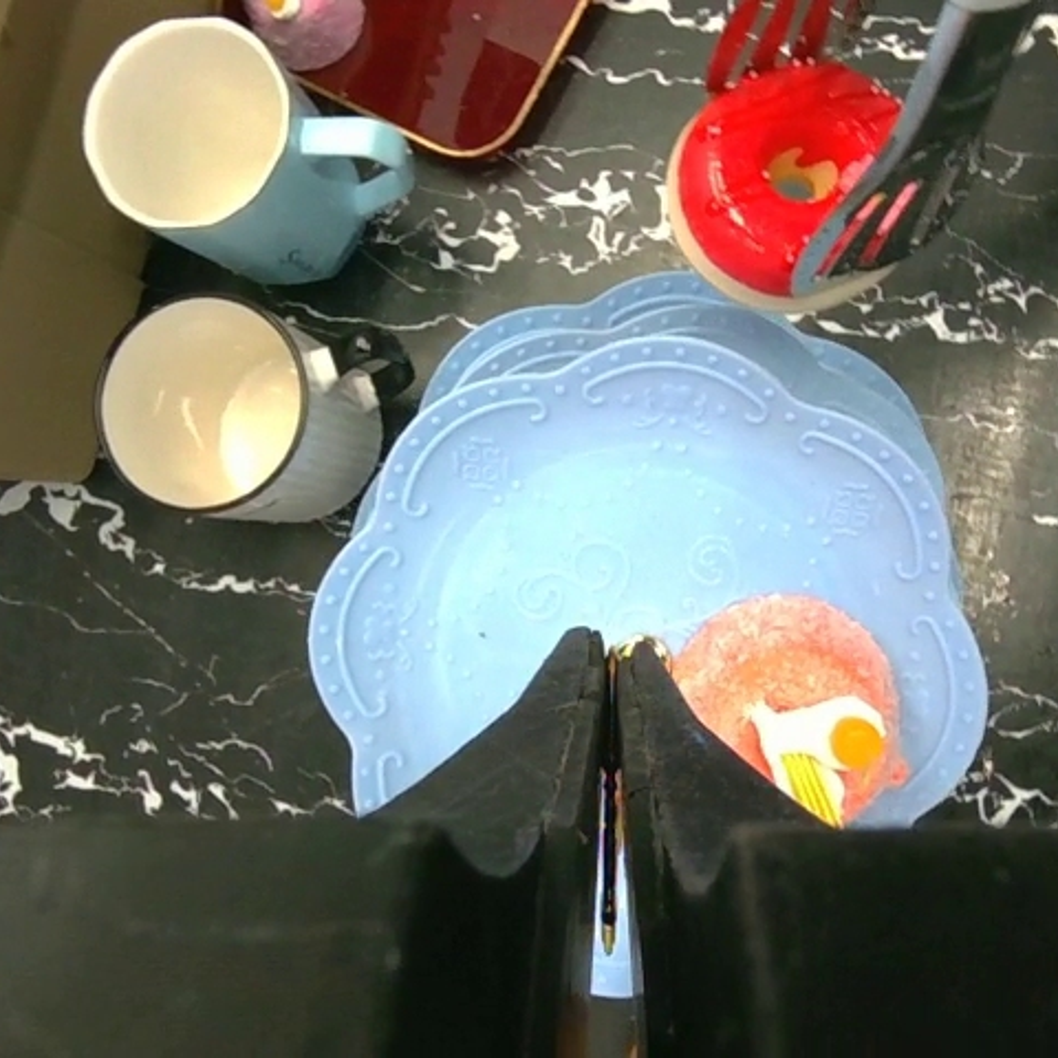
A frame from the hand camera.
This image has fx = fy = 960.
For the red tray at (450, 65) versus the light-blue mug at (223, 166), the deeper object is the red tray.
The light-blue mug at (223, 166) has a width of 7.5cm.
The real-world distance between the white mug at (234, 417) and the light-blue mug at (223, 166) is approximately 9.5cm.
